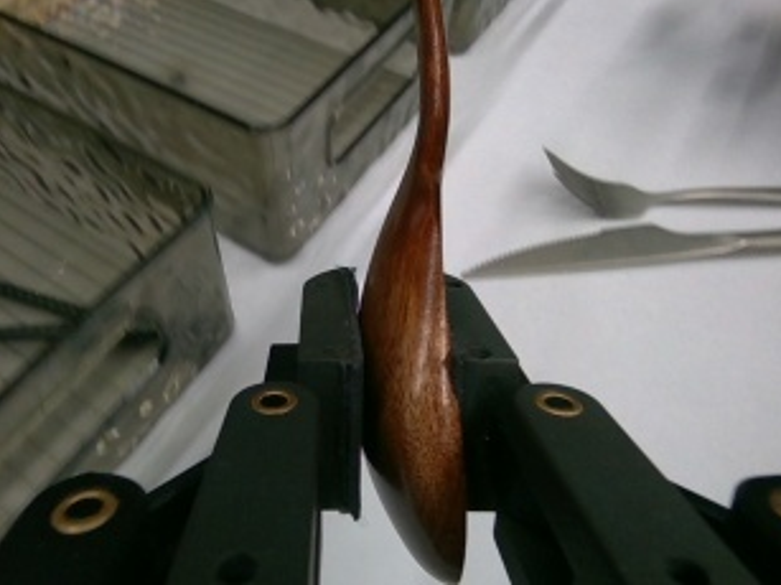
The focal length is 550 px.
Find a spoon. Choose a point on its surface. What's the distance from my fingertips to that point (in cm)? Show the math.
Where the fingertips would meet: pixel (380, 316), depth: about 11.4 cm
Spoon: pixel (413, 329), depth: about 8.1 cm
Ahead = object depth - fingertip depth = 8.1 - 11.4 = -3.3 cm
Right of the fingertips: about 0.2 cm
Down from the fingertips: about 0.0 cm
Distance = sqrt(ahead^2 + right^2 + down^2) = sqrt((-3.3)^2 + 0.2^2 + 0.0^2) = 3.3 cm
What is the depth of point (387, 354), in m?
0.082
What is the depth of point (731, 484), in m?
0.196
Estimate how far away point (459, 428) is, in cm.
7.7
